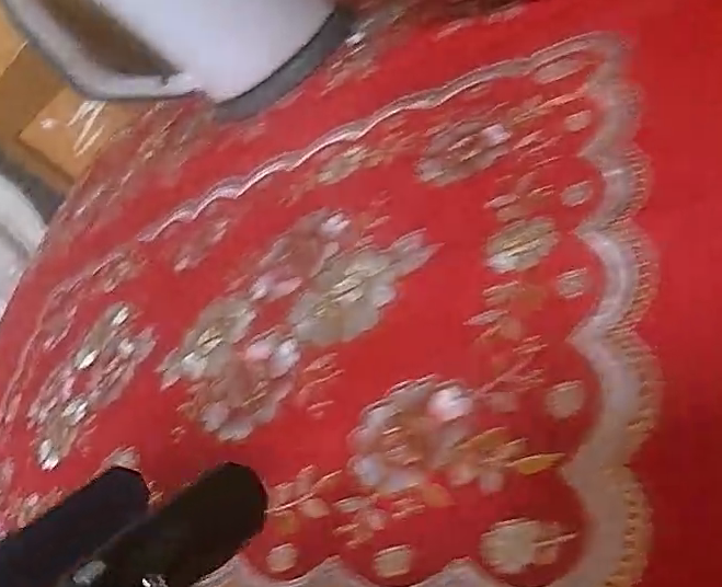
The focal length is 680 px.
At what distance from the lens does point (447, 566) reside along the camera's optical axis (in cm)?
19.0

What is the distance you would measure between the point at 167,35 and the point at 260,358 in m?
0.30

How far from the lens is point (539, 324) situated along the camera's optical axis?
22.2 centimetres

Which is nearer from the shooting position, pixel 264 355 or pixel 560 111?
pixel 560 111

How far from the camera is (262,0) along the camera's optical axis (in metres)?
0.47

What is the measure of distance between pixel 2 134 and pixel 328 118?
3.931 feet

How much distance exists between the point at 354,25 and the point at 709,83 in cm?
32.7

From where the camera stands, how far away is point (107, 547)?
120 mm

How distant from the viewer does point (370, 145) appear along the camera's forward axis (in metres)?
0.37

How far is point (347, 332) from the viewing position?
0.28m

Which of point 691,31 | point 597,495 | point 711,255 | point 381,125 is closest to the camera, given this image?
point 597,495

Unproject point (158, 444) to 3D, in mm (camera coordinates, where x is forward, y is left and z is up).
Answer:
(333, 106, -74)

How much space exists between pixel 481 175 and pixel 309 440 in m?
0.14

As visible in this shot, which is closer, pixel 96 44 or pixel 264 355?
pixel 264 355

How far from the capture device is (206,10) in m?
0.46

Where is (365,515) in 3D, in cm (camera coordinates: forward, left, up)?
(22.1, -0.1, -7.5)

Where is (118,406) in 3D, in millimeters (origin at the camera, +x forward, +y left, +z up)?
(387, 147, -63)

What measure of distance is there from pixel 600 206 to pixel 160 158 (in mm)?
481

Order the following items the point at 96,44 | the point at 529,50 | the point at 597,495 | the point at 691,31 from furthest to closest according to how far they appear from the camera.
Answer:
1. the point at 96,44
2. the point at 529,50
3. the point at 691,31
4. the point at 597,495

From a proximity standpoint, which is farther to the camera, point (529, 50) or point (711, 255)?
point (529, 50)

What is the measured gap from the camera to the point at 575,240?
23.4 centimetres

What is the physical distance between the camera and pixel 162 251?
0.47 meters

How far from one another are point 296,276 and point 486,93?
0.13 meters
